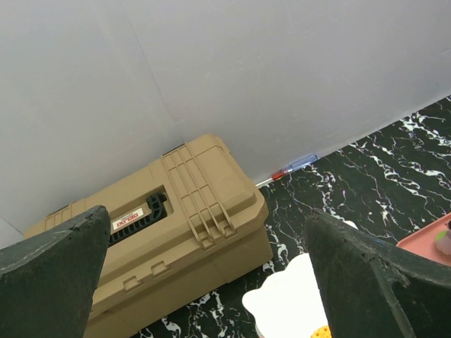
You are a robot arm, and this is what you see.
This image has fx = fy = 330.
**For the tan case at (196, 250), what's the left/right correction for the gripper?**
2.1 cm left

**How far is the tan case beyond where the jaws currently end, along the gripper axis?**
Approx. 15.2 cm

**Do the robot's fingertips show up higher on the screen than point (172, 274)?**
Yes

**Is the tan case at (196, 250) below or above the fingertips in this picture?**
Below

